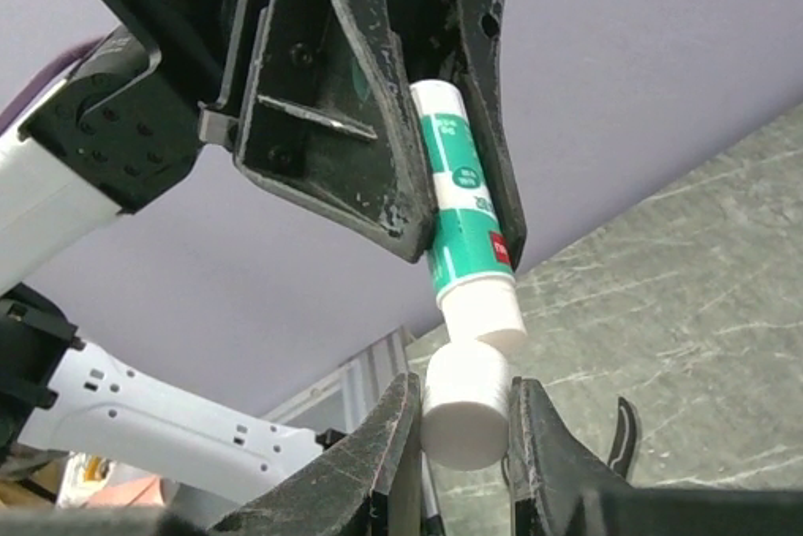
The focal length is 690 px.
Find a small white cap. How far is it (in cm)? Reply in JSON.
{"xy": [463, 421], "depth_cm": 13.2}
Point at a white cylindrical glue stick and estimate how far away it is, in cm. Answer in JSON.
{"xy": [468, 253], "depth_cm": 15.8}
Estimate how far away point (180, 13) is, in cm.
26.4
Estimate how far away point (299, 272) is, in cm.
78.0
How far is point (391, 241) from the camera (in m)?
0.167
